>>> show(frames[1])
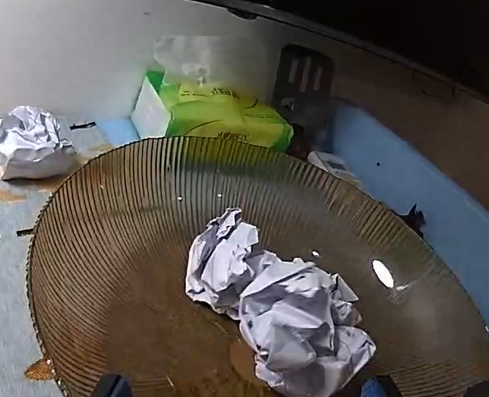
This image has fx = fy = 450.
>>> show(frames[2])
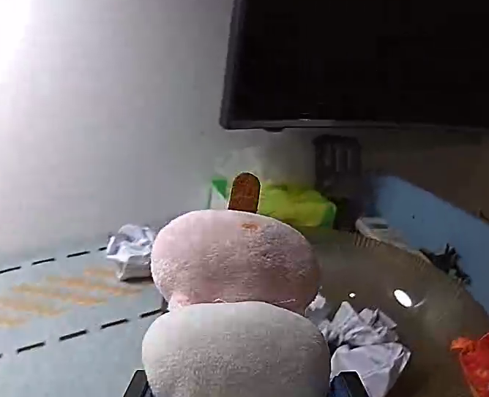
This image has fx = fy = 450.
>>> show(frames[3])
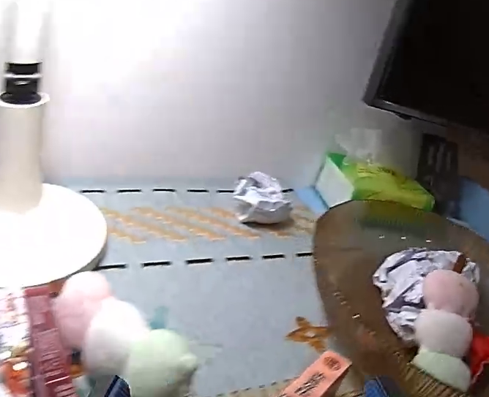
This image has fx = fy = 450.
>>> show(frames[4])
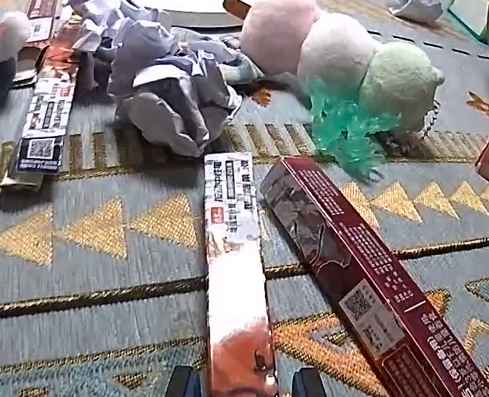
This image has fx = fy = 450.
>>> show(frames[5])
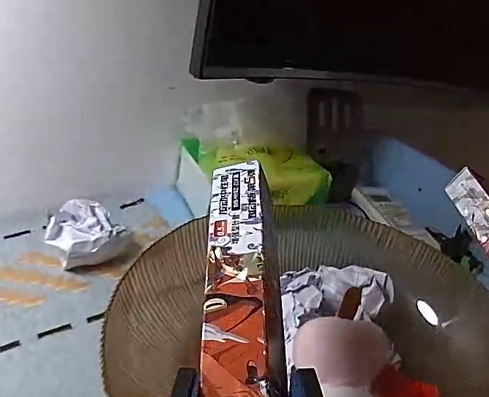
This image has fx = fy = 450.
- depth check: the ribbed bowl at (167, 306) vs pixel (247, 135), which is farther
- Pixel (247, 135).
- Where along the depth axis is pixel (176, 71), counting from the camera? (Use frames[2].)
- 481 millimetres.
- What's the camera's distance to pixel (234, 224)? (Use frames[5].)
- 148 millimetres.
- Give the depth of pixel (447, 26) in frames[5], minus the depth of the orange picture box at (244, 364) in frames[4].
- 344 millimetres.
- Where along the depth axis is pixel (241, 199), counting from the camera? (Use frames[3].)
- 460 millimetres.
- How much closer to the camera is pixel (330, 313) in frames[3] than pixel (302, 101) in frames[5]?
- 192 millimetres.
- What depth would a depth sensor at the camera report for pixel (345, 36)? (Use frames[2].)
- 451 millimetres.
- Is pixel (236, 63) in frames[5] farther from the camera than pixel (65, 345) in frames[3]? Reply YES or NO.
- YES.
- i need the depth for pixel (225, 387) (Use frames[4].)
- 109 millimetres.
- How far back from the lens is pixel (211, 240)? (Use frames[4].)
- 142 millimetres.
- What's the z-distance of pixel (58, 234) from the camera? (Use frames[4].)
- 152 millimetres.
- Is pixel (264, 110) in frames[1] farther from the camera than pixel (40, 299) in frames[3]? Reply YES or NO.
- YES.
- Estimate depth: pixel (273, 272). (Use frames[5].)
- 144 millimetres.
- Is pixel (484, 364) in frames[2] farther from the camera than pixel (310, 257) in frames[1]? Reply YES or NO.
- NO.
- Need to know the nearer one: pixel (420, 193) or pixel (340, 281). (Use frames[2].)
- Pixel (340, 281).
